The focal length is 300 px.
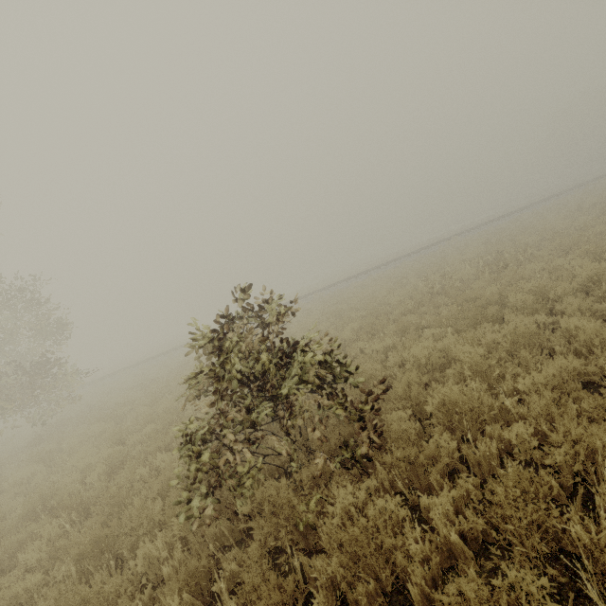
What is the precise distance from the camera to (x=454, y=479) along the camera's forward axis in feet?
12.4

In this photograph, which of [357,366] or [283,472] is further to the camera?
[283,472]

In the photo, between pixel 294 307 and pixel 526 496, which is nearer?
pixel 526 496

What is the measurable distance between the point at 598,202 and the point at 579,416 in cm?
2002

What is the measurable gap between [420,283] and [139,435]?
12.4m

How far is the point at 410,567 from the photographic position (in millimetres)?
2732

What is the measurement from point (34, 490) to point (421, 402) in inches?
411

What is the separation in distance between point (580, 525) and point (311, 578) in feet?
8.11

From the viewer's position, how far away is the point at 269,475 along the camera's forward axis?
198 inches

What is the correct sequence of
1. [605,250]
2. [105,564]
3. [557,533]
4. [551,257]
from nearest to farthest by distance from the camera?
[557,533]
[105,564]
[605,250]
[551,257]

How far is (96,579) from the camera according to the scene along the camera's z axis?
4.04 m

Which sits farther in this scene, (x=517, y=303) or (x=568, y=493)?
(x=517, y=303)

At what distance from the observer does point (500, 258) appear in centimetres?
1170

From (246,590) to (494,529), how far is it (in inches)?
98.5

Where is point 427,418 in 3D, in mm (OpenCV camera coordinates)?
(2050, 1894, 4988)

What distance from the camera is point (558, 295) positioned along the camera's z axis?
7.08 m

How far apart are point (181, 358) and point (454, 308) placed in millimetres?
20969

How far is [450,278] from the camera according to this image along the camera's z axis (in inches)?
490

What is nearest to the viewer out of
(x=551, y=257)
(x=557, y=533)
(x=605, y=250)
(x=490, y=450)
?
(x=557, y=533)

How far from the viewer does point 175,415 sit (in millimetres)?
9336

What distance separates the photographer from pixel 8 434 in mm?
18375

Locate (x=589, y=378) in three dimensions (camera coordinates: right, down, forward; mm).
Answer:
(4287, 1127, 4535)

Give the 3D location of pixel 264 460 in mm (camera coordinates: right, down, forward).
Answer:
(-583, 2398, 4609)
